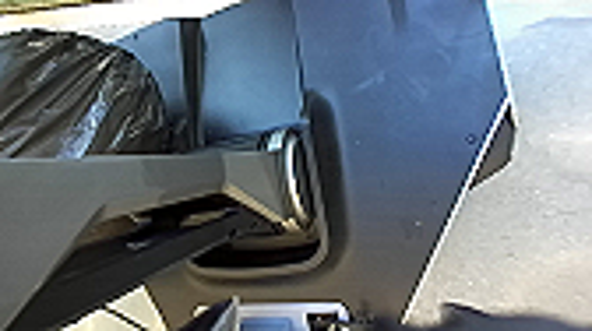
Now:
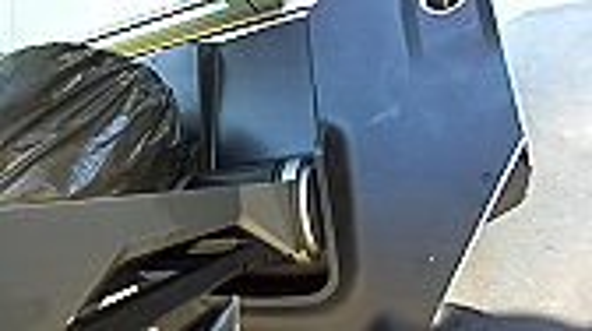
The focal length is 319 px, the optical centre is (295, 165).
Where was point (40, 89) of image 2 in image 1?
[12, 81]
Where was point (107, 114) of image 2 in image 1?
[85, 102]
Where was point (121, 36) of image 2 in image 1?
hidden
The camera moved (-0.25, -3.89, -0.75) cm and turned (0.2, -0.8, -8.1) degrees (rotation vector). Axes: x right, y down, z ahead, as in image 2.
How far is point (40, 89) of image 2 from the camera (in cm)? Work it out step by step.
Same point in image 1: (12, 81)
Lens distortion: small
Without the rotation = (12, 81) rotated by (-0.2, 0.8, 8.1) degrees = (34, 45)
Shift in y = 45 - 89 = -44 px
Pixels from centre = 45 - 165 = -120 px
Depth = (focal length * move down - pixels from centre * move ahead) / shift = (319 * (-3.89) - (-120) * (-0.75)) / (-44) = (-1240.91 - 90) / (-44) = -1330.91 / (-44) = 30.2 cm
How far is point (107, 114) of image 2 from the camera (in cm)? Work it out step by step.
Same point in image 1: (85, 102)
Lens distortion: small
Without the rotation = (85, 102) rotated by (-0.2, 0.8, 8.1) degrees = (102, 75)
Shift in y = 75 - 114 = -39 px
Pixels from centre = 75 - 165 = -90 px
Depth = (focal length * move down - pixels from centre * move ahead) / shift = (319 * (-3.89) - (-90) * (-0.75)) / (-39) = (-1240.91 - 67.5) / (-39) = -1308.41 / (-39) = 33.5 cm
